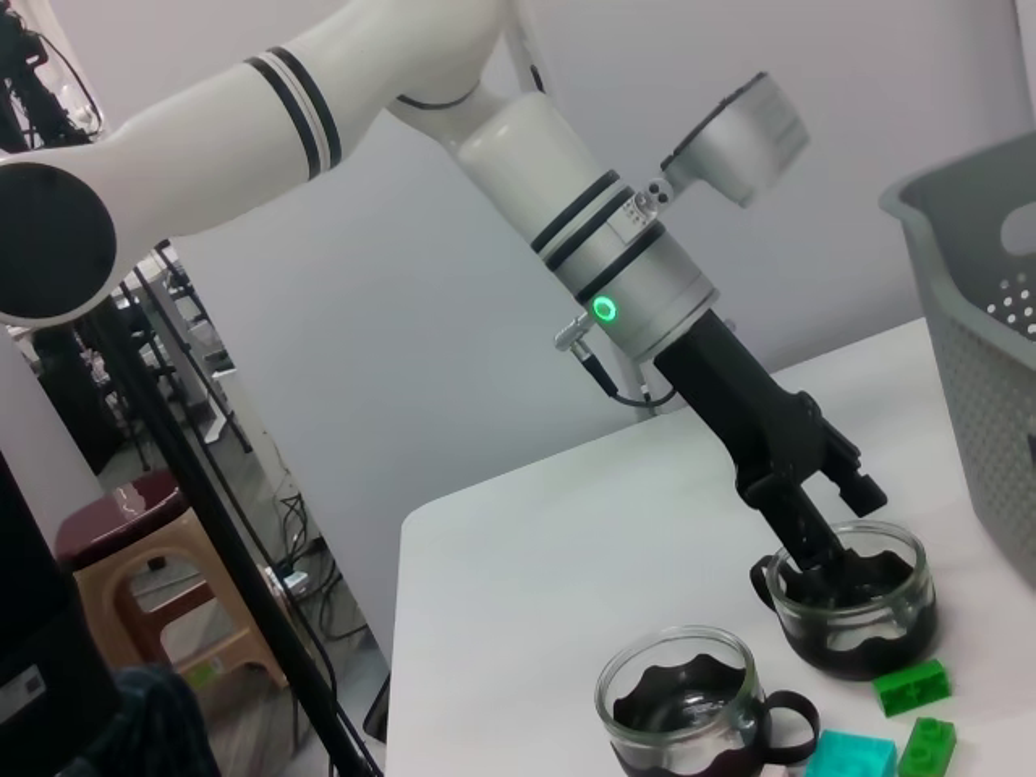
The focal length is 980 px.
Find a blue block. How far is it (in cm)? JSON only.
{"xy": [844, 753], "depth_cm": 42.0}
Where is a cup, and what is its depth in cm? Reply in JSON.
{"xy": [685, 708], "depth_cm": 45.8}
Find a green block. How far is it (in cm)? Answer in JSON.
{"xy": [915, 687], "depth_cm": 44.1}
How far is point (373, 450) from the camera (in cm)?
84.0
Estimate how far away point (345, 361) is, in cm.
80.5
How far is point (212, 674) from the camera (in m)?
1.91
